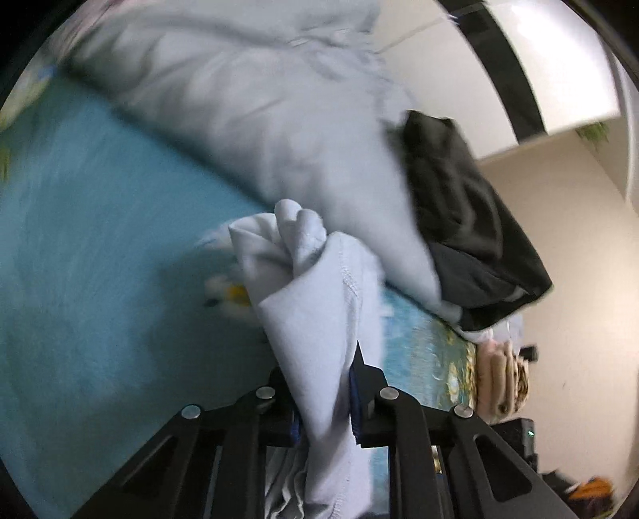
Prompt: Is distance camera to pixel (162, 335) smaller than 6 centimetres? Write 1 for yes and 0 for no.
Response: 0

Prompt: Is distance camera to pixel (215, 235) smaller than 40 centimetres? Write 1 for yes and 0 for no.
Response: 1

Prompt: Is distance camera to pixel (421, 331) smaller than 60 centimetres? Write 1 for yes and 0 for no.
Response: 1

Prompt: Is distance camera to pixel (137, 345) smaller than 7 centimetres? Write 1 for yes and 0 for no.
Response: 0

Prompt: Is distance camera to pixel (514, 233) smaller than 19 centimetres? Write 1 for yes and 0 for no.
Response: 0

Prompt: Is distance camera to pixel (356, 388) smaller than 3.4 centimetres? Write 1 for yes and 0 for no.
Response: 0

